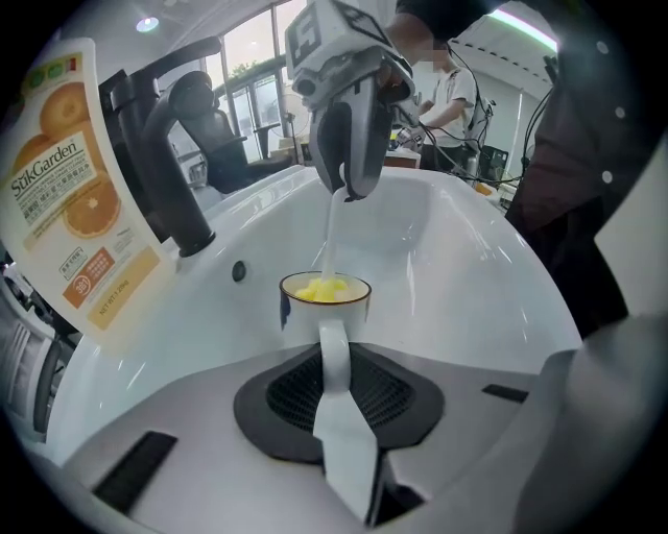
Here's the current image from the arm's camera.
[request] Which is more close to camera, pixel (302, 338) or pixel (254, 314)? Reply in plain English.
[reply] Going with pixel (302, 338).
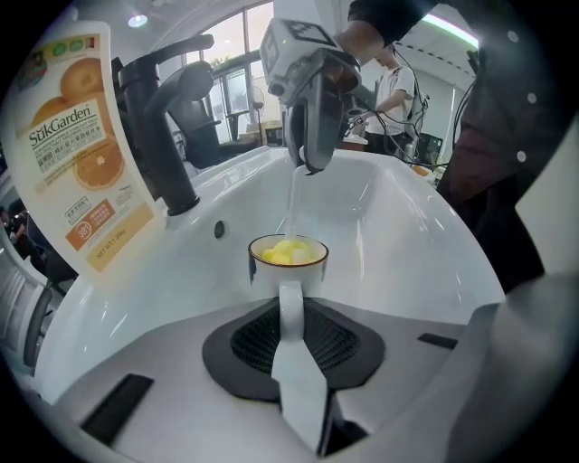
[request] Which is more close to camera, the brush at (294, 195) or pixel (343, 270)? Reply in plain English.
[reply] Going with the brush at (294, 195).
